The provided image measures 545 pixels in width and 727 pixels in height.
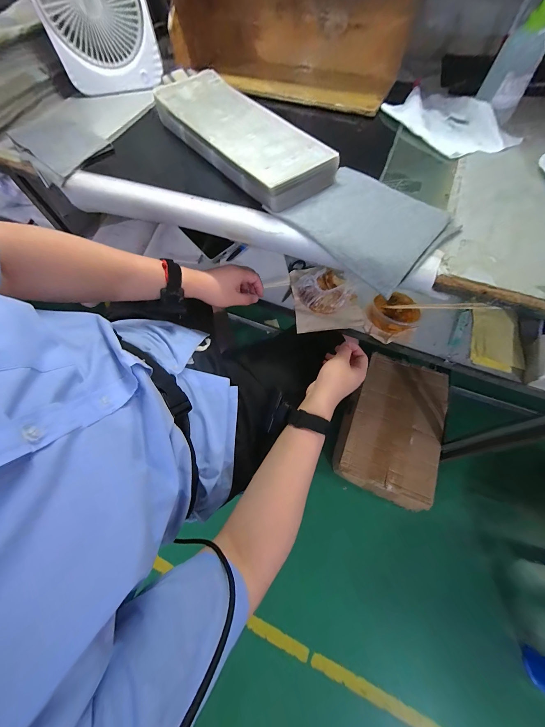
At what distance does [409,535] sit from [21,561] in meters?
1.066

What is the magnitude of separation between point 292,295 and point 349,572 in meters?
0.955

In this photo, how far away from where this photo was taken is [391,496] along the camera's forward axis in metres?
0.848

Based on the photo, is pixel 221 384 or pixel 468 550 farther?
pixel 468 550

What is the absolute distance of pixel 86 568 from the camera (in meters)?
0.170

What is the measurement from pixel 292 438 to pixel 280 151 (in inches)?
16.96

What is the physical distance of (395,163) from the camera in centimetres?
43.1

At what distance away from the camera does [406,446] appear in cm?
86.0

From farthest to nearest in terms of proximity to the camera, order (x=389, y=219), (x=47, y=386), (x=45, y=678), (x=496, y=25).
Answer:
(x=496, y=25)
(x=389, y=219)
(x=47, y=386)
(x=45, y=678)

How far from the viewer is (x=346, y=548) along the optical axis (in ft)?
3.185

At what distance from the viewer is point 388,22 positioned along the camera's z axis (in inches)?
19.16

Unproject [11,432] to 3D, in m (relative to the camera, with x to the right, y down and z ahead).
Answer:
(-0.167, 0.044, 0.167)

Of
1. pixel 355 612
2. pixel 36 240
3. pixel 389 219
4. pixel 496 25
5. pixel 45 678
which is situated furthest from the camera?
pixel 355 612

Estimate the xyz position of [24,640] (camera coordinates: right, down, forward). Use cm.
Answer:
(-12.8, 14.3, 13.5)

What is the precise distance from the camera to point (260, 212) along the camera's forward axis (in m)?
0.381

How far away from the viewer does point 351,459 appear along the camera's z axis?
0.871m

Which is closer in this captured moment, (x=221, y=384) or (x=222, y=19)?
(x=221, y=384)

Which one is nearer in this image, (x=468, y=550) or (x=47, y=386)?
(x=47, y=386)

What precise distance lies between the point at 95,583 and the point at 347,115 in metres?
0.758

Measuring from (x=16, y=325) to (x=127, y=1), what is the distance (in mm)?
723

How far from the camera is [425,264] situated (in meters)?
0.332

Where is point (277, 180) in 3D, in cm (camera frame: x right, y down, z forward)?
(0.7, -24.9, 35.6)

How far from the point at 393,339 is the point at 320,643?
3.099ft
